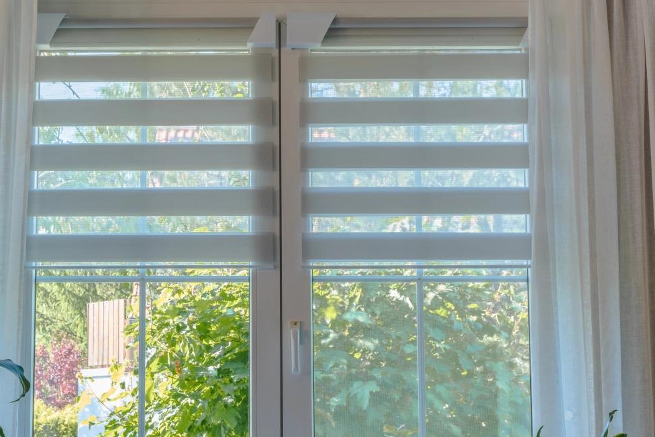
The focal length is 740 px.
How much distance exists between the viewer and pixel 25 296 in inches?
80.3

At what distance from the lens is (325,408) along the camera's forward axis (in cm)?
208

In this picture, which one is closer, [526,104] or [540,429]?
[540,429]

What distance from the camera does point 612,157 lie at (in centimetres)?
195

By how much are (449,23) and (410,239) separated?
644 mm

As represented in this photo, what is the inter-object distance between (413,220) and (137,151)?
80 centimetres

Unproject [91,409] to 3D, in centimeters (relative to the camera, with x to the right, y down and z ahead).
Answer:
(-67, 54, 205)

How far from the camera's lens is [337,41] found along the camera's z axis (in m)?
2.17

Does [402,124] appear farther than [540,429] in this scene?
Yes

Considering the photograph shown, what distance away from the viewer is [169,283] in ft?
6.92

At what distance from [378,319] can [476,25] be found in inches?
35.2

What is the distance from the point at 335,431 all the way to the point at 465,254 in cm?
61

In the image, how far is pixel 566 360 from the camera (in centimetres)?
189

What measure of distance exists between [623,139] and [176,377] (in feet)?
4.47

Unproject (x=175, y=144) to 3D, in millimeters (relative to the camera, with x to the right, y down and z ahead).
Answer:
(-426, -207, 2069)

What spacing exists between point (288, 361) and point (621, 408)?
864 mm

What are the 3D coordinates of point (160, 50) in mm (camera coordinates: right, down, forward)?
(-484, -485, 2137)

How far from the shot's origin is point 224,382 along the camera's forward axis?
2076 millimetres

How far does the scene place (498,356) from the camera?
83.9 inches

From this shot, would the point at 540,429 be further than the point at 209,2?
No

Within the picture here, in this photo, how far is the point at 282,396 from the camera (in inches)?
81.2
